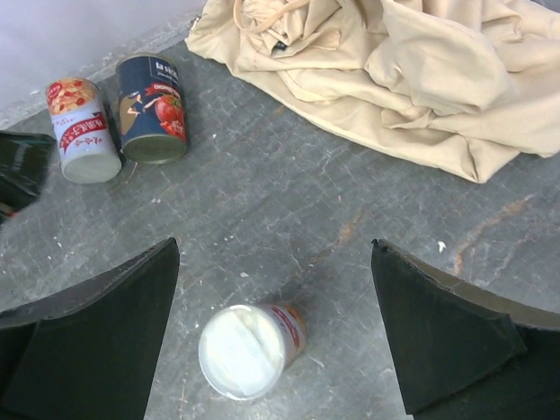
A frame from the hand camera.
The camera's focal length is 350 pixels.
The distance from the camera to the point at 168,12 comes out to 451mm.
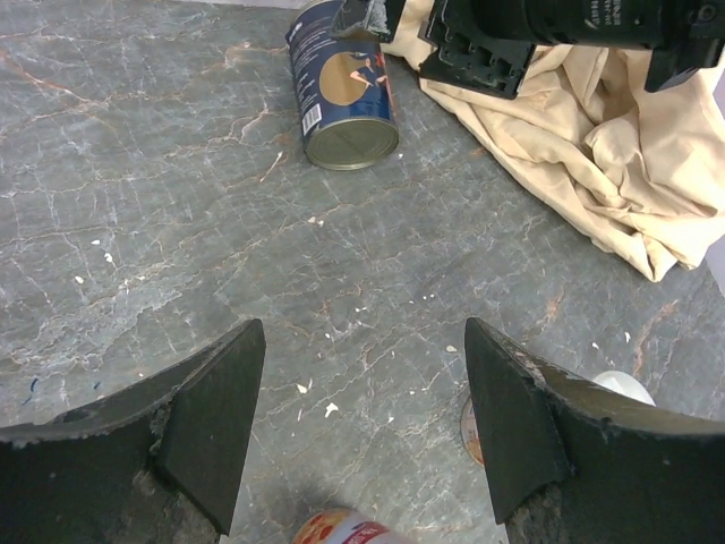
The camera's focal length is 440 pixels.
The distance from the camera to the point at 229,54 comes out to 366mm.
